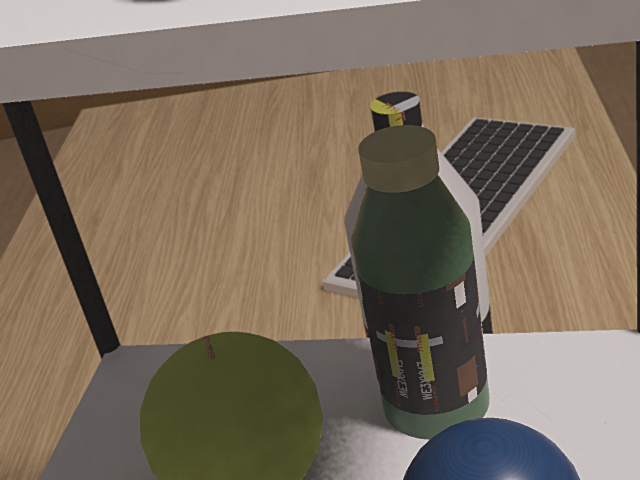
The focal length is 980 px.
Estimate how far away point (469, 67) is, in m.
1.365
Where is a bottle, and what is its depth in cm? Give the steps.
Position in the image: (418, 286)
Edges: (361, 292), (475, 271)
Apparent size = √((475 − 361)² + (292 − 271)²) = 116 px
Physical size ≈ 4.7 cm
Depth = focal length × physical size ÷ apparent size = 980 × 4.7 ÷ 116 = 39.7 cm
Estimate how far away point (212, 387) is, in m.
0.377
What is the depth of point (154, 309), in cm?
100.6
